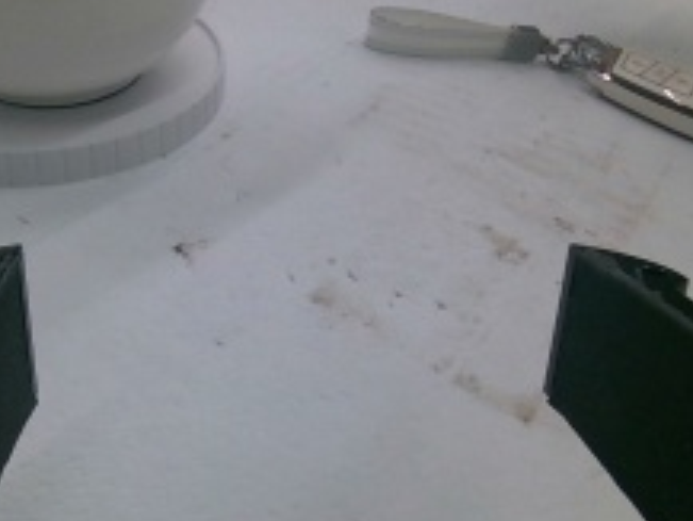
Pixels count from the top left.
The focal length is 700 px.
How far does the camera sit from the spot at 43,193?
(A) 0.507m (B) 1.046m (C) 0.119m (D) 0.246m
D
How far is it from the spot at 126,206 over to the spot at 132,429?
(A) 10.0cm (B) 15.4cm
A
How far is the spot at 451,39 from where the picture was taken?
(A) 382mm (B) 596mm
A
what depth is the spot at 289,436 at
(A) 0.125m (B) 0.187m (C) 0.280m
B
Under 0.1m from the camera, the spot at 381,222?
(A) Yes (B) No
B
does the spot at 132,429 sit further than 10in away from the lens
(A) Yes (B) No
B
